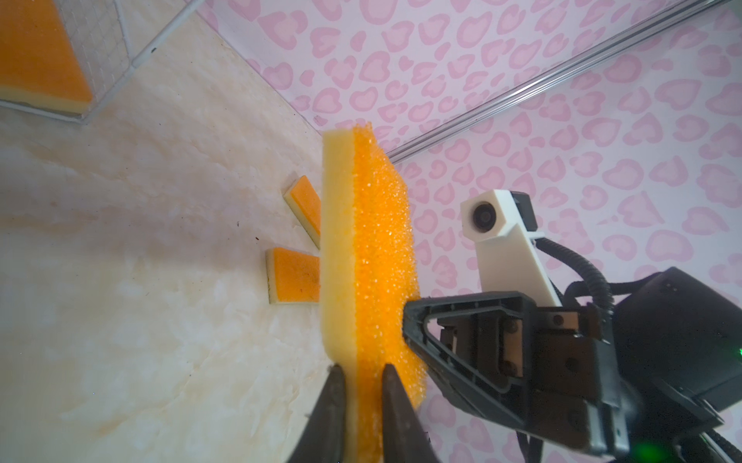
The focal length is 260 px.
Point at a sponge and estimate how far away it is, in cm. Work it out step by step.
Pixel: (292, 267)
Edge pixels: (292, 250), (292, 302)
Apparent size = 302 − 250 = 52 px
True size ≈ 6.8 cm
Depth = focal length × true size ÷ apparent size = 260 × 6.8 ÷ 52 = 34.0 cm
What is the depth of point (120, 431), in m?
0.17
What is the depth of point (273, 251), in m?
0.34
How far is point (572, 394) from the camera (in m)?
0.13
